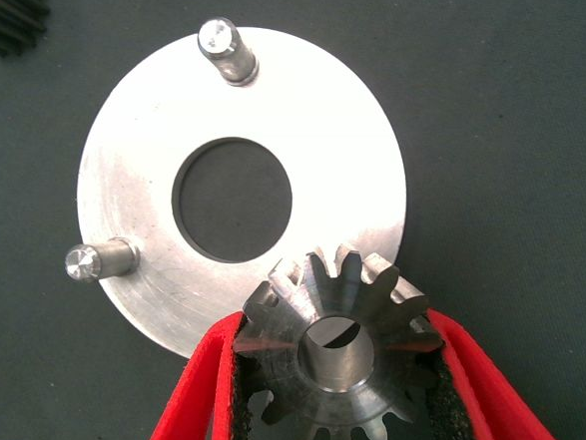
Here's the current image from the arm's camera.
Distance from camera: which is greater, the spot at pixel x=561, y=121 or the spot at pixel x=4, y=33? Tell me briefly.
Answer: The spot at pixel x=4, y=33 is further away.
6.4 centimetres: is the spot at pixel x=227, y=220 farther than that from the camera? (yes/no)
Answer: Yes.
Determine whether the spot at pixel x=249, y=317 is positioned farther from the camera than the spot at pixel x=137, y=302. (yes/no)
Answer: No.
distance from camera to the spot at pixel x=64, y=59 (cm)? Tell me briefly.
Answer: About 16.9 centimetres from the camera.
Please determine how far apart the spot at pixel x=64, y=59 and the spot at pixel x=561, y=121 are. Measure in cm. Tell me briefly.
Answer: Just about 20.3 centimetres.
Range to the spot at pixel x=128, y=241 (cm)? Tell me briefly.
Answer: The spot at pixel x=128, y=241 sits about 15.6 centimetres away.
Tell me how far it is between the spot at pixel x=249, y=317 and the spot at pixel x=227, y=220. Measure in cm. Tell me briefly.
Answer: It's about 8.7 centimetres.
